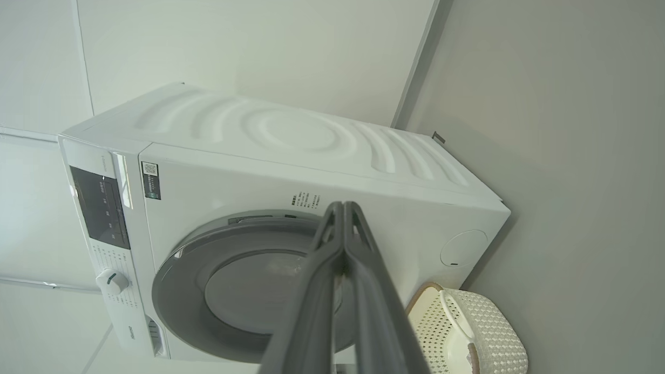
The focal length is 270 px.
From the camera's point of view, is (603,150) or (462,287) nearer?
(603,150)

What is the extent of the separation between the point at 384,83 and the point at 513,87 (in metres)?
0.49

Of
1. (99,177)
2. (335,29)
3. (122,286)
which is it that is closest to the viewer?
(99,177)

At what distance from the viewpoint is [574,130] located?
0.43 m

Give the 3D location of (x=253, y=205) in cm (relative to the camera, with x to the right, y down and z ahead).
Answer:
(-11.7, 2.8, 39.7)

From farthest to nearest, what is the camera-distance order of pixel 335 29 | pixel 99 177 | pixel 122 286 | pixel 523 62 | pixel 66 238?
pixel 66 238 → pixel 335 29 → pixel 523 62 → pixel 122 286 → pixel 99 177

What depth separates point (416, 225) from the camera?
0.47m

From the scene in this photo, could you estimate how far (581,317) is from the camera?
38.1 centimetres

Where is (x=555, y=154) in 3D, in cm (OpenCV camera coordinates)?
(39.5, -5.8, 45.8)

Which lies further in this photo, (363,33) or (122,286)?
(363,33)

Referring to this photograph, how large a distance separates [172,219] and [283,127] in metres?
0.25

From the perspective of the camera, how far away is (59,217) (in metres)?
1.04

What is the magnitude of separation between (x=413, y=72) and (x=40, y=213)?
157.5cm

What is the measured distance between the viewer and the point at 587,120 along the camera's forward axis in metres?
0.41

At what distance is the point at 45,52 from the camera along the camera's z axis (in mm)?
765

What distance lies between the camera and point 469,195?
501 millimetres

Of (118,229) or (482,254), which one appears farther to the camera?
(482,254)

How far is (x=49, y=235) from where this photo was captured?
42.06 inches

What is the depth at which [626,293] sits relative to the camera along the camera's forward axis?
0.33 meters

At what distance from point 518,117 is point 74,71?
1255 mm

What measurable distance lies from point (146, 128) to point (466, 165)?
2.236ft

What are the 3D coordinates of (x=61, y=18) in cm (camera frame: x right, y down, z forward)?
(-80.0, -49.8, 73.1)

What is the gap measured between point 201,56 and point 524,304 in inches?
41.69
